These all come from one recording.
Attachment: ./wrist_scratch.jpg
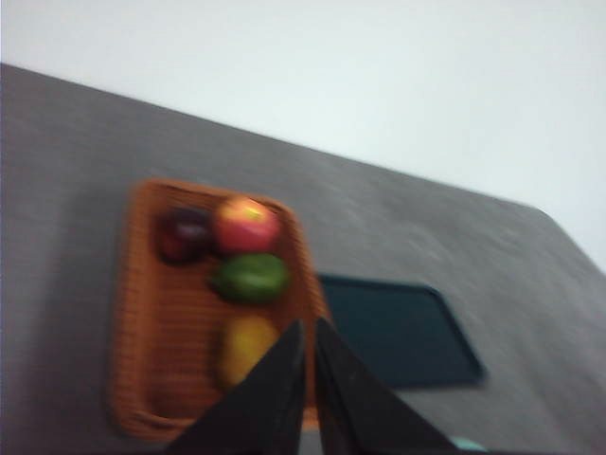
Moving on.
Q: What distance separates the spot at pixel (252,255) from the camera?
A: 463 mm
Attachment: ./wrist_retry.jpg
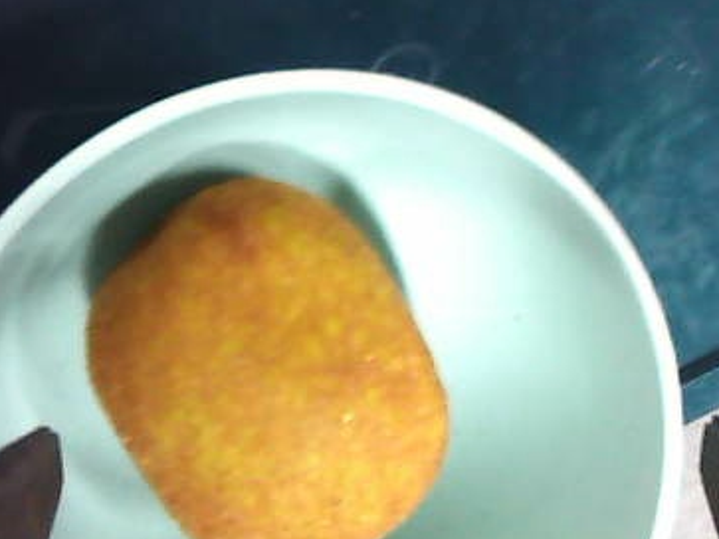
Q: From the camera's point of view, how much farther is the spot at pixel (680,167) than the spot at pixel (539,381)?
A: 36 mm
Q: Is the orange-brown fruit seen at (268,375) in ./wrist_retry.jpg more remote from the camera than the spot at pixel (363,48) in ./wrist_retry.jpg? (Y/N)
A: N
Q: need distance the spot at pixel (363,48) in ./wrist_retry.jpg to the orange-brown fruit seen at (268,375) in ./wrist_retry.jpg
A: 82 mm
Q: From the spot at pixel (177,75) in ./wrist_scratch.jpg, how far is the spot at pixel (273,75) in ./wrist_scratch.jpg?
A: 161 mm
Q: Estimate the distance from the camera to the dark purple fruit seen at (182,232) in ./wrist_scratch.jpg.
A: 446 mm
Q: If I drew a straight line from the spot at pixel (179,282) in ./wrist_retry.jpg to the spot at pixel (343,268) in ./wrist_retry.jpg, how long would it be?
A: 27 mm
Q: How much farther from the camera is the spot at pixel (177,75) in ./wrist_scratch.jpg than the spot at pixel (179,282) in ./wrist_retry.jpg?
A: 570 mm
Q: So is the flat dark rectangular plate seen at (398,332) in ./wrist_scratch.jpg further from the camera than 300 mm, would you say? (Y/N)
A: Y
